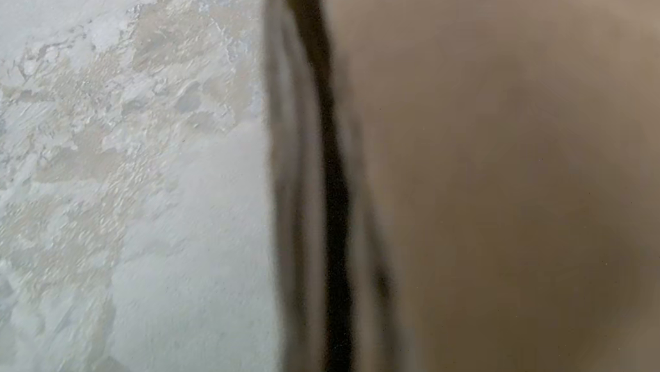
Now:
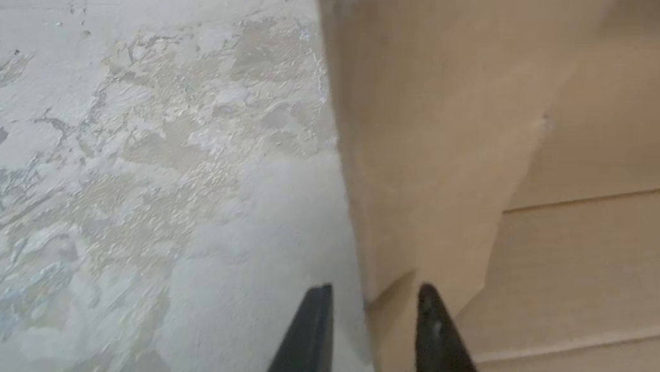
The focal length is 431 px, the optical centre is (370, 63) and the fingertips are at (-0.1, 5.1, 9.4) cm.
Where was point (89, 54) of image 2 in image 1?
out of view
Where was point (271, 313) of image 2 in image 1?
[217, 291]
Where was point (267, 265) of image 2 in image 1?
[206, 247]
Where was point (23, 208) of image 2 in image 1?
out of view
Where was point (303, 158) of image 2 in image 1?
[223, 134]
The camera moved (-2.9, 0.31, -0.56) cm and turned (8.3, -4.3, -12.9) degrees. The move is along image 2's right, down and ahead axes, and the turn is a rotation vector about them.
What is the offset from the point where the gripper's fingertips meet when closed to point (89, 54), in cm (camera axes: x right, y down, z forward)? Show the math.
Same point in image 1: out of view, so can't triangulate
Estimated depth ≈ 24.0 cm
Right of the camera = (x - centre x) · depth / focal length = (89 - 370) · 24.0 / 431 = -15.6 cm
Down from the camera = (y - centre y) · depth / focal length = (54 - 63) · 24.0 / 431 = -0.5 cm
Offset = (right, down, depth) - fingertips = (-15.6, -0.5, 24.0) - (-0.1, 5.1, 9.4) = (-15.5, -5.6, 14.6) cm
Between the fingers? no
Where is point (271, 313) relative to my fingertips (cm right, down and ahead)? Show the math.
Same point in image 1: (217, 291)
Lens distortion: small
With the camera's turn undone = (217, 291) rotated by (-8.3, 4.3, 12.9) degrees = (185, 329)
Disparity in x = 185 - 271 = -86 px
Pixels from centre = 185 - 370 = -185 px
Depth = (focal length · move right - pixels from centre · move ahead) / disparity = (431 · (-2.9) - (-185) · (-0.56)) / (-86) = (-1249.9 - 103.6) / (-86) = -1353.5 / (-86) = 15.7 cm
Right of the camera ≈ -3.6 cm
Down from the camera ≈ 8.5 cm
Offset = (right, down, depth) - fingertips = (-3.6, 8.5, 15.7) - (-0.1, 5.1, 9.4) = (-3.5, 3.4, 6.3) cm
Between the fingers? no
